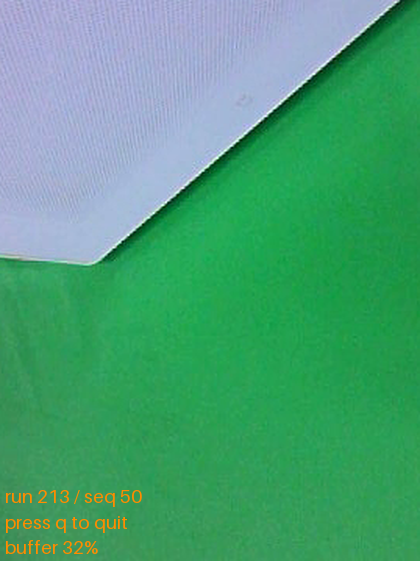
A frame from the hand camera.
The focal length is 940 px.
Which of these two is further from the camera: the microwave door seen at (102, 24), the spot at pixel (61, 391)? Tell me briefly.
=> The spot at pixel (61, 391).
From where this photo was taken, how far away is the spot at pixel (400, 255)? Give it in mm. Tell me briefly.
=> Somewhere near 429 millimetres.
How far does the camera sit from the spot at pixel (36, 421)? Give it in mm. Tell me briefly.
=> Estimated at 652 millimetres.
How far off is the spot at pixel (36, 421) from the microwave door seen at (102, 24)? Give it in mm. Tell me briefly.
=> Straight line: 339 millimetres.
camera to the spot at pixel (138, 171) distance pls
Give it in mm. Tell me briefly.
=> That's 506 millimetres.
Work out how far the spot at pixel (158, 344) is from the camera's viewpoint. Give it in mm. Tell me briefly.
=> Its depth is about 556 millimetres.
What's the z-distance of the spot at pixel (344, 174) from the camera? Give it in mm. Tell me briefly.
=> Its depth is about 455 millimetres.
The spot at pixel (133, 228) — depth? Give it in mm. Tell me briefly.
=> The depth is 569 millimetres.
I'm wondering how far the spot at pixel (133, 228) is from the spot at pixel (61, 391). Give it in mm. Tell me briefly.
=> Best guess: 132 millimetres.
